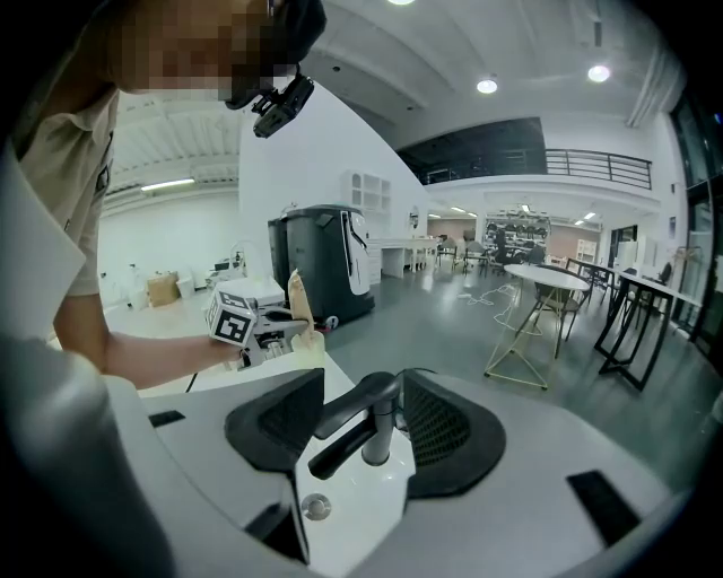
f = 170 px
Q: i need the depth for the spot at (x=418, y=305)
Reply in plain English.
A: 6.7 feet or so.
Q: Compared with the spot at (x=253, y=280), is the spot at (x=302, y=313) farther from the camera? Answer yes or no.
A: no
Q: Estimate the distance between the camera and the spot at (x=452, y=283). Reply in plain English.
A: Maybe 9.6 feet.
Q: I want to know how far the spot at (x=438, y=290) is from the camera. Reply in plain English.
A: I'd estimate 8.4 feet.
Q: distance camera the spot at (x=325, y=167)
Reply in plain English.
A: 7.6 feet, roughly.
